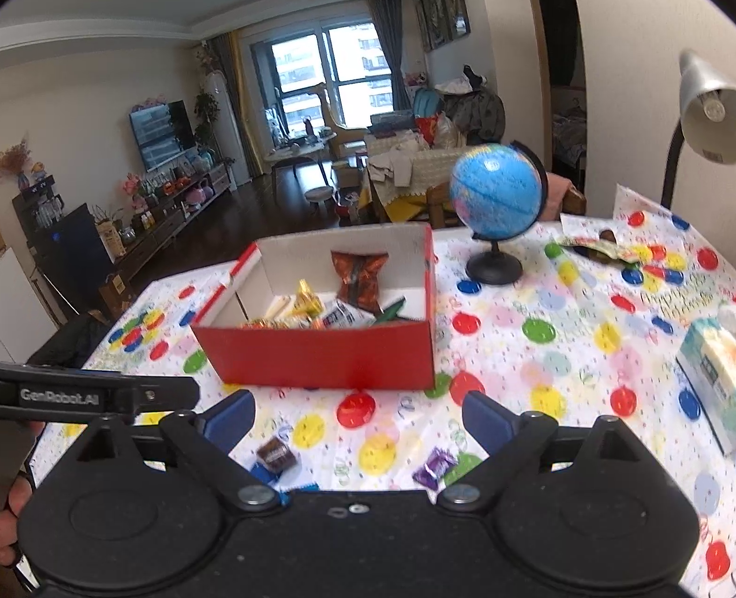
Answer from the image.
Depth-wise, the purple wrapped candy located at 436,467 or the spot at pixel 347,367: which comes first? Tell me briefly. The purple wrapped candy located at 436,467 is closest.
Depth of the spot at pixel 445,408 from the viewer? (Unit: cm) Tell me briefly. The spot at pixel 445,408 sits about 36.0 centimetres away.
Camera-to-spot at pixel 525,434 range? (Unit: cm) Tell me briefly. That's 7.7 centimetres.
